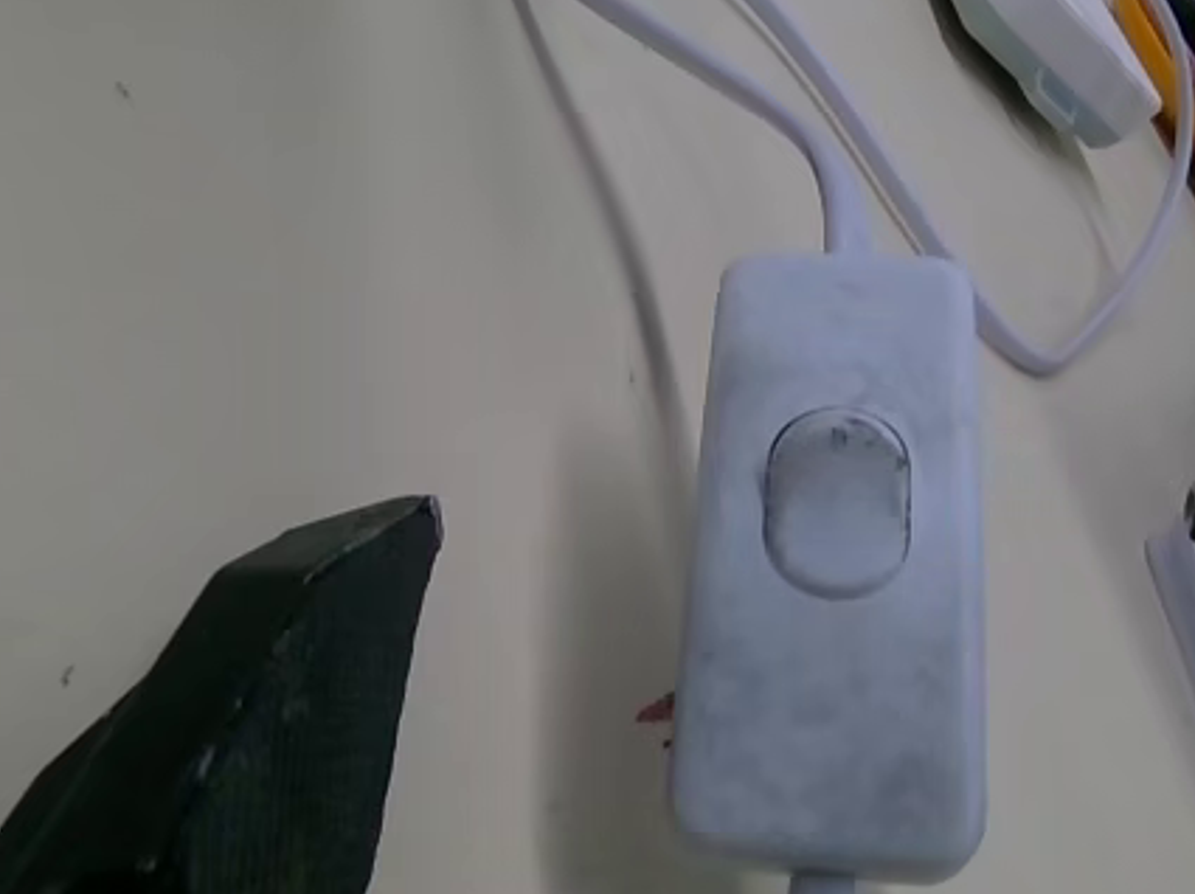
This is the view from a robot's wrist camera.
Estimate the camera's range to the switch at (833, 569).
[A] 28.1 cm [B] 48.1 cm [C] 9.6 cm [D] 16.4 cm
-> C
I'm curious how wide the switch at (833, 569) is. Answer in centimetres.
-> 1.3 cm
